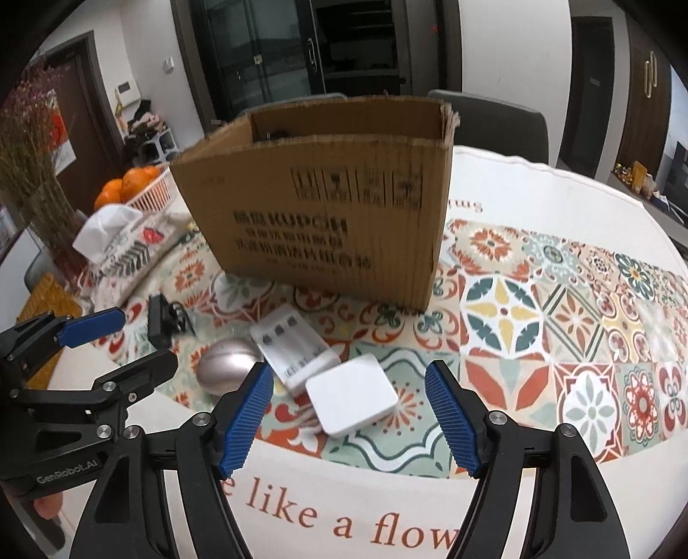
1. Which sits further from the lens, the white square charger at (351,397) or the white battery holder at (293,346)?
Probably the white battery holder.
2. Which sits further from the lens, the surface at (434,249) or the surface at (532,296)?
Probably the surface at (532,296).
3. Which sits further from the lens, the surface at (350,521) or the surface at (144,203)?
Probably the surface at (144,203).
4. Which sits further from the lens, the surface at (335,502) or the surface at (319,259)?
Probably the surface at (319,259).
